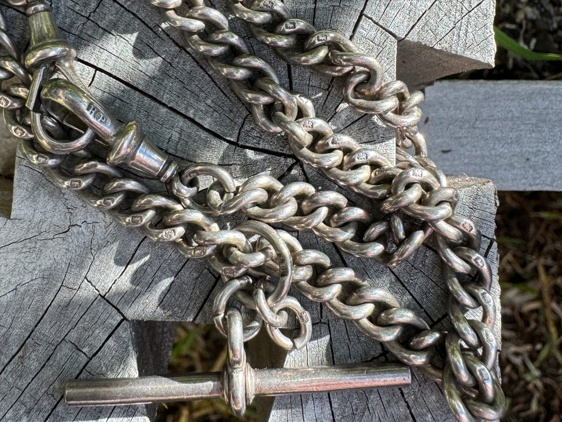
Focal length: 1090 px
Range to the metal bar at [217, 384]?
6.5 inches or so.
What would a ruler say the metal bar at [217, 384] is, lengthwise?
Around 2.0 inches long.
